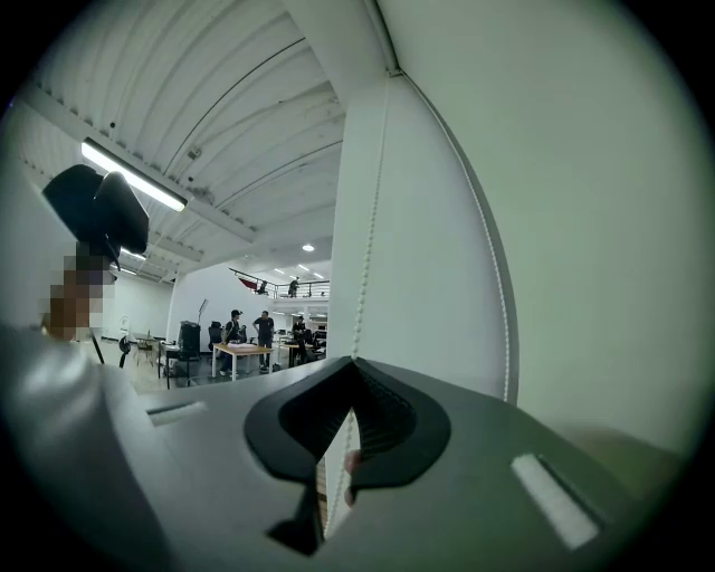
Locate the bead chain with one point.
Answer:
[364,275]

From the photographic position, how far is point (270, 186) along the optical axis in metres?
1.319

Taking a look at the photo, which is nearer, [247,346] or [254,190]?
[254,190]

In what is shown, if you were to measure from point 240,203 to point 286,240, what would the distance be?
65.2 centimetres

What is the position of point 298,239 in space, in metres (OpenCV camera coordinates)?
(-0.660, -0.452, 1.815)

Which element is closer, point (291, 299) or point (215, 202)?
point (215, 202)

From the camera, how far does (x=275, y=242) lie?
191.0cm

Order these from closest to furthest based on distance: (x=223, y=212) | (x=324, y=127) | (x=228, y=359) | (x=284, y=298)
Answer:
1. (x=324, y=127)
2. (x=223, y=212)
3. (x=228, y=359)
4. (x=284, y=298)

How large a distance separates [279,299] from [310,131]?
436.0cm

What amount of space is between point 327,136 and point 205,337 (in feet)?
15.579

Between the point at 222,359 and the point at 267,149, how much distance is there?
381.1cm

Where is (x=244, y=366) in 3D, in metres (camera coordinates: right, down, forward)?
(-2.560, 1.976, 3.138)

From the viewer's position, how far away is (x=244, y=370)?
2.982m

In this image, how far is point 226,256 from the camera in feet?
7.180

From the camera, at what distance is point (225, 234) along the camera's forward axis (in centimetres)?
177.3

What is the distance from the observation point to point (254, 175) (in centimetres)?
118.1

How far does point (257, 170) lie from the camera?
112.9cm

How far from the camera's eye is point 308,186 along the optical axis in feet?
4.440
